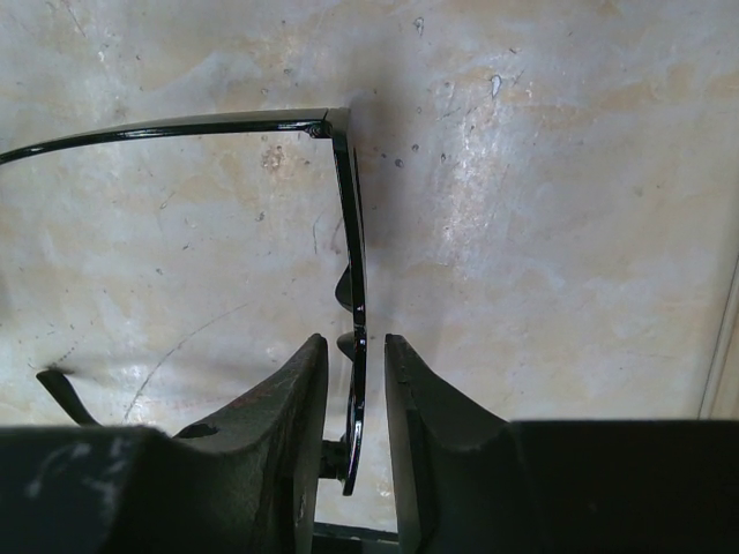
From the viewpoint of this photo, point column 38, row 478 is 0.03 meters away.
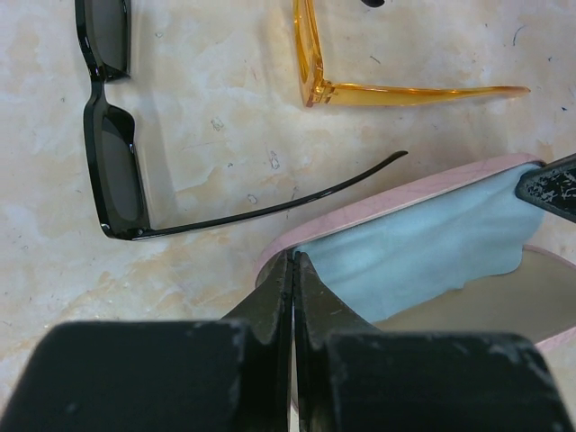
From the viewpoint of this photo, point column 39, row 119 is 0.19 meters away.
